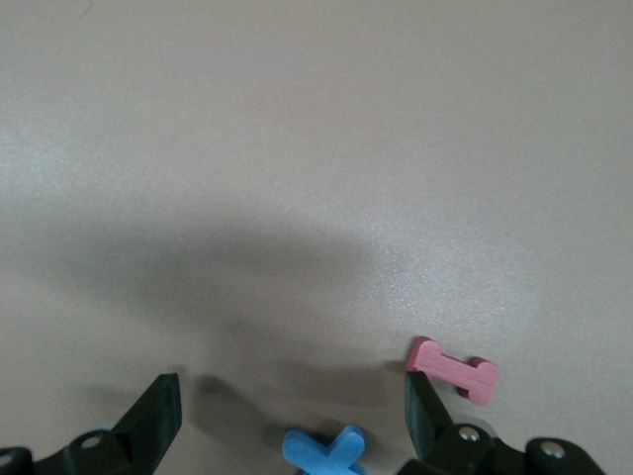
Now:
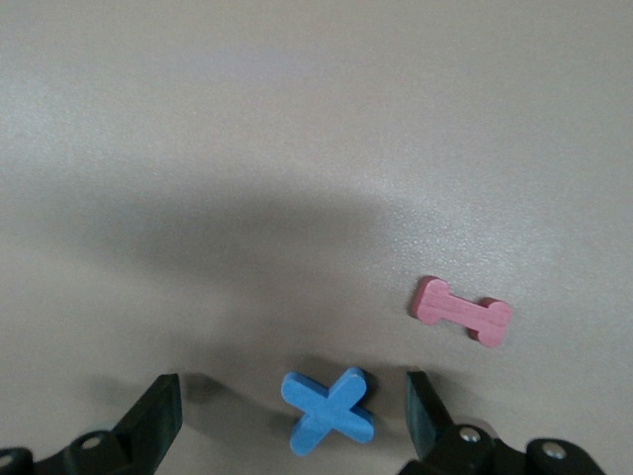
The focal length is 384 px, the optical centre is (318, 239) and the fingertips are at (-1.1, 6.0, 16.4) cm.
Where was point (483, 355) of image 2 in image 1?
[473, 412]
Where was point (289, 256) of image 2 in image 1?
[284, 299]
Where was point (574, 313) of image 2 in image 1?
[555, 371]
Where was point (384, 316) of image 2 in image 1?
[380, 374]
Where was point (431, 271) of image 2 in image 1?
[424, 332]
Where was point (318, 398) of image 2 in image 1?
[318, 457]
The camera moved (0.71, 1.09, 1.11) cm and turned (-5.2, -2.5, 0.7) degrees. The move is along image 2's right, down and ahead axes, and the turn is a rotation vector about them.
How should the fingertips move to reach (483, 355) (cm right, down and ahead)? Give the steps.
Same point in image 1: (473, 412)
Lens distortion: small, but the point shifts too little to triangulate reliably
Depth by eye ≈ 14.6 cm
Right of the camera = (x − centre x) × depth / focal length = (483 − 318) × 14.6 / 384 = 6.3 cm
Down from the camera = (y − centre y) × depth / focal length = (355 − 239) × 14.6 / 384 = 4.4 cm
Offset = (right, down, depth) − fingertips = (6.3, 4.4, 14.6) − (-1.1, 6.0, 16.4) = (7.4, -1.6, -1.8) cm
Would the fingertips close on that exact spot? no
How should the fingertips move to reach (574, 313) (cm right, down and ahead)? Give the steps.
Same point in image 1: (555, 371)
Lens distortion: small, but the point shifts too little to triangulate reliably
Depth by eye ≈ 14.4 cm
Right of the camera = (x − centre x) × depth / focal length = (574 − 318) × 14.4 / 384 = 9.6 cm
Down from the camera = (y − centre y) × depth / focal length = (313 − 239) × 14.4 / 384 = 2.8 cm
Offset = (right, down, depth) − fingertips = (9.6, 2.8, 14.4) − (-1.1, 6.0, 16.4) = (10.7, -3.2, -2.0) cm
Would the fingertips close on that exact spot? no
